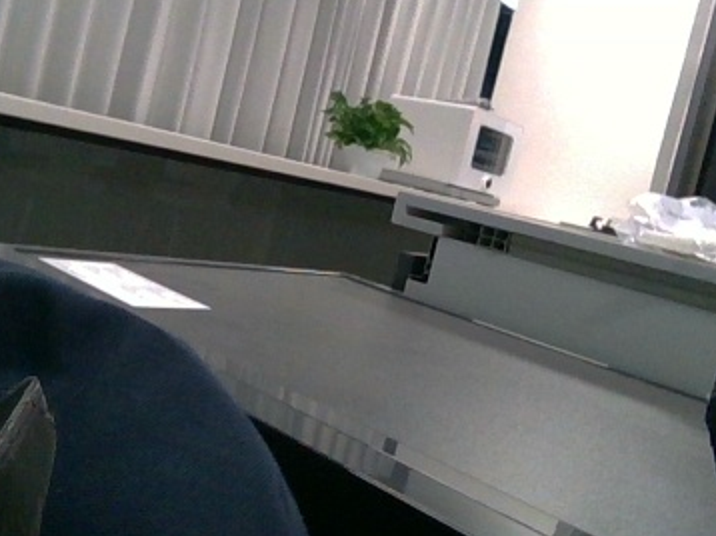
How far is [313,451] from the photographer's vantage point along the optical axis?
33.0 centimetres

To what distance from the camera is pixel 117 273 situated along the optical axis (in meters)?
0.637

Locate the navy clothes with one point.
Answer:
(157, 475)

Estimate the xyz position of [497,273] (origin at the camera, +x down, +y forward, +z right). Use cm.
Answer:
(0.4, 88.4, 15.0)

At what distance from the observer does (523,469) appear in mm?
378

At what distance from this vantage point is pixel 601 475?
40.6 cm

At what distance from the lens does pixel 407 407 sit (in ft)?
1.444

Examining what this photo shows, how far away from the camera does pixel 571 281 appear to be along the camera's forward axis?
84.1 cm

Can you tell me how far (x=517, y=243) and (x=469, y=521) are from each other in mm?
613

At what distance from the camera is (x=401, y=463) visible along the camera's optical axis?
1.121 ft

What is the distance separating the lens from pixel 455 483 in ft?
1.095

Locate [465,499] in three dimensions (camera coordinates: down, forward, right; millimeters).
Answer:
(89, 319, 41)

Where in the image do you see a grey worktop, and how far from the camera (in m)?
(495, 403), 0.508 m
